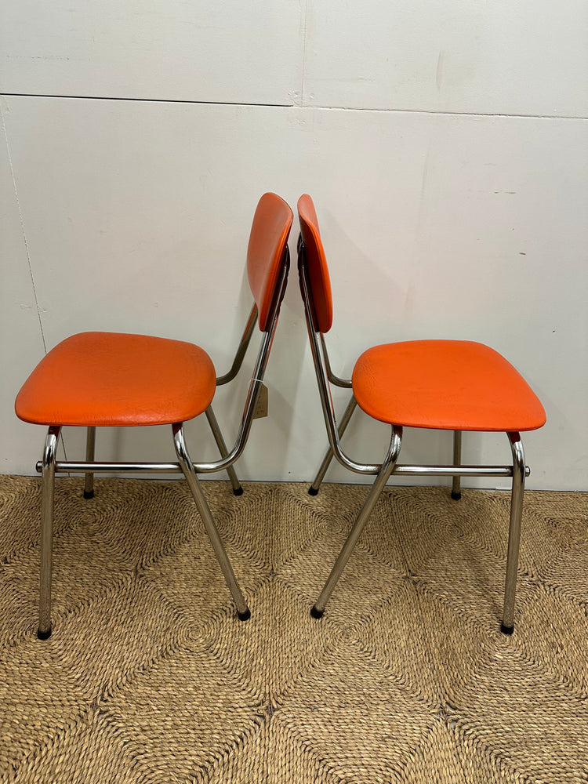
At full length, the chrome chair leg at <46, 531> measures close to 1.3 ft.
At full length, the orange vinyl seat cushion at <118, 382> measures close to 1.2 ft.
Measured across, the orange chair at <153, 391> comes to 1.4 ft.
Seen from the camera, the orange vinyl seat cushion at <118, 382> lies at a depth of 4.6 ft.
The distance from the camera to the chrome chair leg at <46, 531> is 4.5 ft.
Measured in 3D, the distance from the chrome chair leg at <46, 531> to the orange chair at <153, 391> is 1.1 ft.
